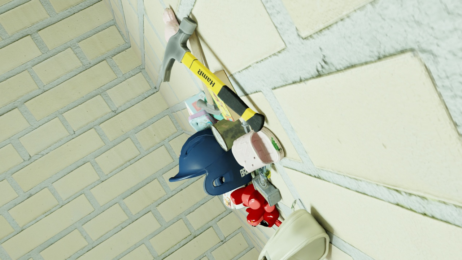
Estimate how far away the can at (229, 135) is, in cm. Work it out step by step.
Opposite edges: (216, 139), (242, 122)
Real size parallel to the image plane ≈ 9.3 cm
Size in pixels = √((242 − 216)² + (139 − 122)²) = 31 px
Focal length ≈ 330 px
Distance from the camera = focal length × real size / size in pixels = 330 × 9.3 / 31 = 99.0 cm
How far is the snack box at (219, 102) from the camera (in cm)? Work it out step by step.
Opposite edges: (213, 72), (238, 119)
Real size parallel to the image plane ≈ 13.8 cm
Size in pixels = √((238 − 213)² + (119 − 72)²) = 53 px
Distance from the camera = focal length × real size / size in pixels = 330 × 13.8 / 53 = 85.9 cm
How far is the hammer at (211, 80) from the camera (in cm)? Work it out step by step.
Opposite edges: (159, 73), (264, 120)
Real size parallel to the image plane ≈ 27.3 cm
Size in pixels = √((264 − 159)² + (120 − 73)²) = 115 px
Distance from the camera = focal length × real size / size in pixels = 330 × 27.3 / 115 = 78.3 cm
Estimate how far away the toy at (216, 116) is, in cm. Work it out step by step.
Opposite edges: (206, 97), (220, 120)
Real size parallel to the image plane ≈ 8.9 cm
Size in pixels = √((220 − 206)² + (120 − 97)²) = 27 px
Distance from the camera = focal length × real size / size in pixels = 330 × 8.9 / 27 = 108.8 cm
